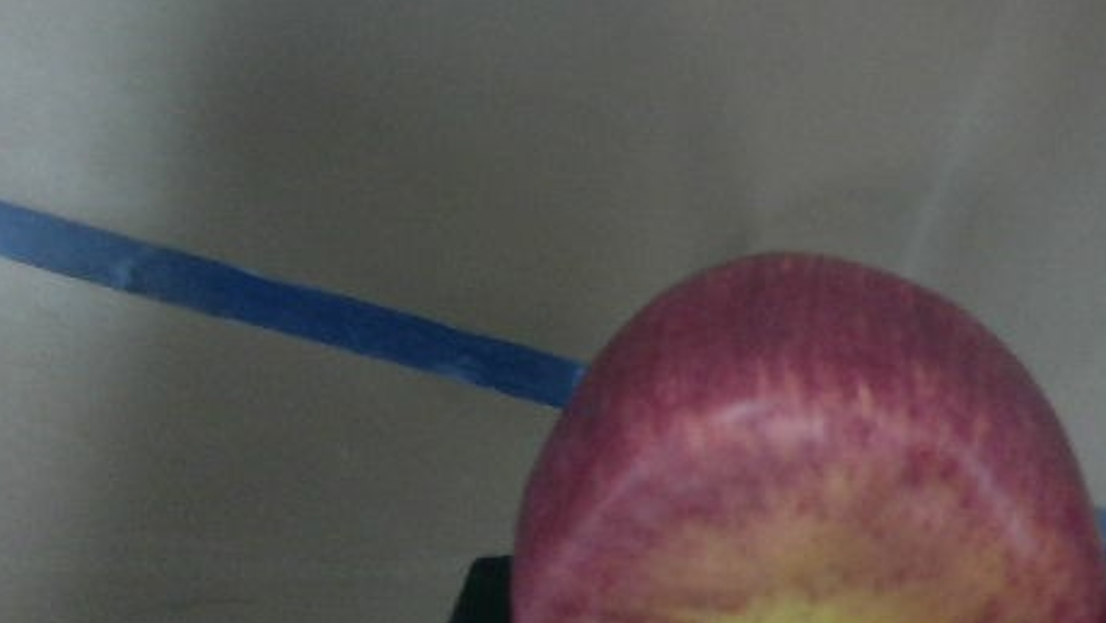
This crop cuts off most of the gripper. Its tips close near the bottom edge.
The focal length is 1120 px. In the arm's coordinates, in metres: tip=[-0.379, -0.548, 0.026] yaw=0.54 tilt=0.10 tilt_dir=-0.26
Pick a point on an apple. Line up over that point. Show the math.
Apple: pixel (807, 534)
Where the gripper would land: (801, 596)
Gap right in the image ≈ -0.003 m
Gap up in the image ≈ 0.026 m
Image right, in the arm's axes = (cos(yaw), sin(yaw)) = (cos(0.54), sin(0.54)) = (0.858, 0.514)
Image up, in the arm's axes = (-sin(yaw), cos(yaw)) = (-0.514, 0.858)
Move = gap right · image right + gap up · image up = -0.003 · (0.858, 0.514) + 0.026 · (-0.514, 0.858) = (-0.016, 0.021) m
New position = tip + move = (-0.379, -0.548) + (-0.016, 0.021) = (-0.395, -0.527) m
Length of the move = √((-0.016)² + 0.021²) = 0.026 m
Lined up before the move (within 0.02 m)? 0.026 ≥ 0.02, so no
